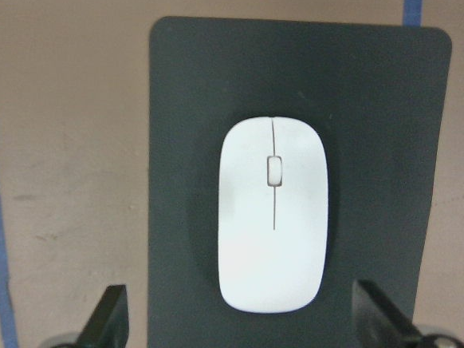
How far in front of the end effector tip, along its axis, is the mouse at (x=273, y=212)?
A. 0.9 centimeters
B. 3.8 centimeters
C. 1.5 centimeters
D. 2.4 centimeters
B.
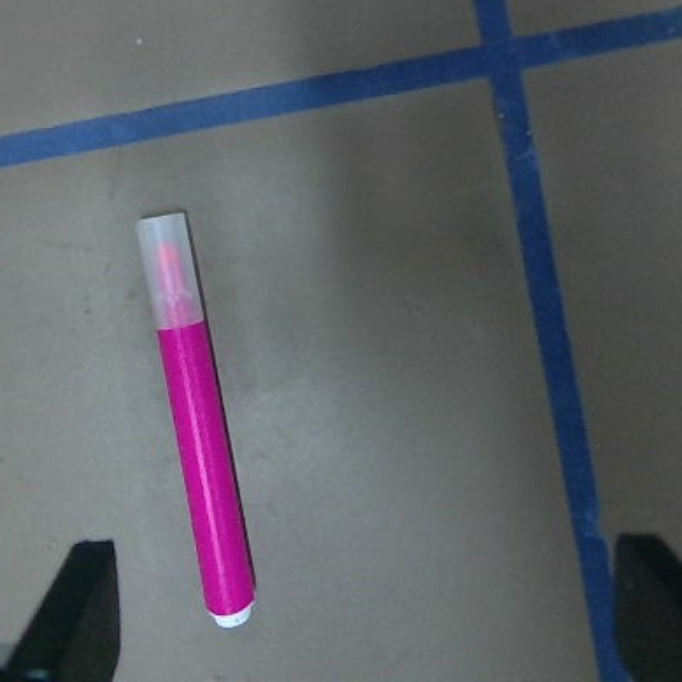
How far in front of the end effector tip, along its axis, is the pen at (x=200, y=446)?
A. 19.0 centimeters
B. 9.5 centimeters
B.
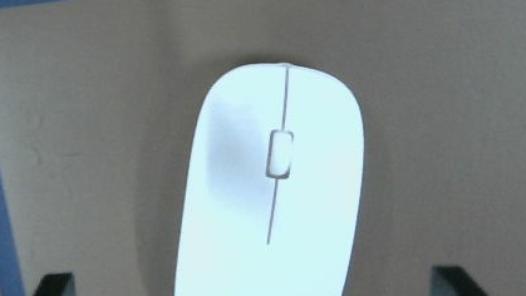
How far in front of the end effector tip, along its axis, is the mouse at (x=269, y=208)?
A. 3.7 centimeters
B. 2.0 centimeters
A.
